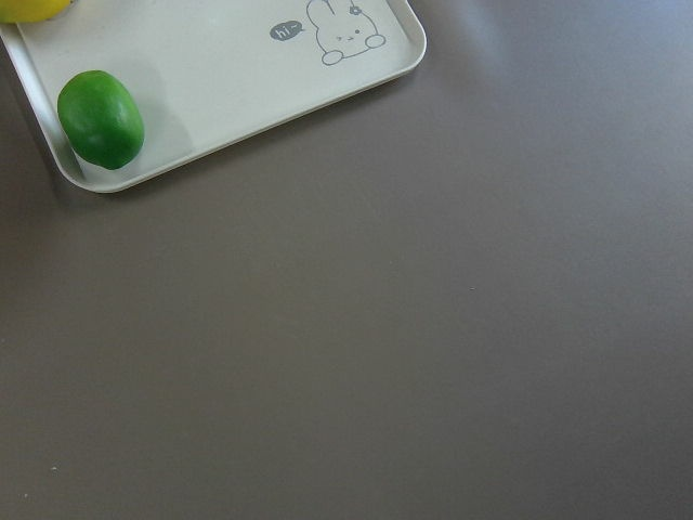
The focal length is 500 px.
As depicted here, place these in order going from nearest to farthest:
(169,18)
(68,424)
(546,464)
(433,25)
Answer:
(68,424), (546,464), (169,18), (433,25)

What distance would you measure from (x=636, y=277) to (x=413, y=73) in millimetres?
244

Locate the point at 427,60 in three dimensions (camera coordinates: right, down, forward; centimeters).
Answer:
(6.7, -16.9, 42.1)

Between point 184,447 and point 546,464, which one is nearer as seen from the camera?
point 184,447

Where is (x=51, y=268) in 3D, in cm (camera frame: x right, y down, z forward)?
(-20.3, 0.4, 34.6)

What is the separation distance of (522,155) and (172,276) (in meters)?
0.290

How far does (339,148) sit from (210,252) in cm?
12.7

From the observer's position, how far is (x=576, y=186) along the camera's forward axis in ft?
1.354

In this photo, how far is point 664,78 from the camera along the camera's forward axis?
0.448 meters

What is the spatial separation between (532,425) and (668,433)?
0.108 metres

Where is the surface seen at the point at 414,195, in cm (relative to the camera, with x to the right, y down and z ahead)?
(5.2, -5.3, 39.3)

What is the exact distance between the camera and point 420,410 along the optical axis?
357mm

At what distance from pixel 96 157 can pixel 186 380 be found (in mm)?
161

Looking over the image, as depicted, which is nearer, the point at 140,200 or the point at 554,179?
the point at 140,200

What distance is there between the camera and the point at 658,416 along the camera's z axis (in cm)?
37.8

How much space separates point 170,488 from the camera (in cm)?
32.5

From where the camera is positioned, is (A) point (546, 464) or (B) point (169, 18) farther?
(B) point (169, 18)

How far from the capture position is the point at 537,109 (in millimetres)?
424

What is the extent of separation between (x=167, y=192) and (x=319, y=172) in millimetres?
113

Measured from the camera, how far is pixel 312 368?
35.3cm

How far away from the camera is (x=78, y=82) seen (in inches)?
12.93

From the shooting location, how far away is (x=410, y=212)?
0.389 metres

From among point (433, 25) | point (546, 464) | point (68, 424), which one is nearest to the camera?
point (68, 424)
